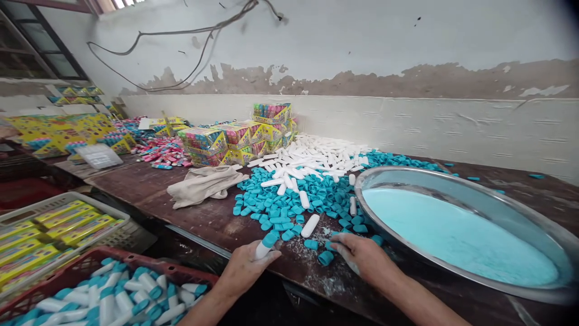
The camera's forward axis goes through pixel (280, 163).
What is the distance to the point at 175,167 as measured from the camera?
27.18 inches

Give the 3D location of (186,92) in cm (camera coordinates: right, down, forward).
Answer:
(-77.5, -77.9, 116.9)

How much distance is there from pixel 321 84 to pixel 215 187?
2.862 feet

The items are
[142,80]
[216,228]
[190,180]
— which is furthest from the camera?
[142,80]

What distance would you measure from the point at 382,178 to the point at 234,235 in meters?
0.515

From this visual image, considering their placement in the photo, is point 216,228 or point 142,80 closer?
point 216,228

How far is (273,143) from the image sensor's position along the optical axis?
2.624 feet

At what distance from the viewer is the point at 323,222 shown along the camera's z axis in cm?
40.3

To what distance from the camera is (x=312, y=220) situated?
392 mm

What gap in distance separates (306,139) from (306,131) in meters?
0.105

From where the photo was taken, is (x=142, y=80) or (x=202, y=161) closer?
(x=202, y=161)

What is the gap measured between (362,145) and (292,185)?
26.47 inches

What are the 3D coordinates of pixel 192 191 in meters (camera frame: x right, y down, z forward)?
(-0.286, 0.120, 0.465)

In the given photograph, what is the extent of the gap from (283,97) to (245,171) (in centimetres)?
67.6

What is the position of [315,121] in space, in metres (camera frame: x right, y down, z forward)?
(0.231, -0.368, 0.928)

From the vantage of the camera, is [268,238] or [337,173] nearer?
[268,238]

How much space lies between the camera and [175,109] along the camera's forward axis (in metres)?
1.366

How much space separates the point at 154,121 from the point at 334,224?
5.635 feet

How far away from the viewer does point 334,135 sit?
96.1 cm

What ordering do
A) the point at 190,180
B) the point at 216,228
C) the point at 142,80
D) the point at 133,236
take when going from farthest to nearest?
the point at 142,80, the point at 133,236, the point at 190,180, the point at 216,228

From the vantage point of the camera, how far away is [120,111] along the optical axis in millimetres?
1720

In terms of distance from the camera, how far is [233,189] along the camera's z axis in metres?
0.538

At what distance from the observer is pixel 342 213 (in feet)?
1.366
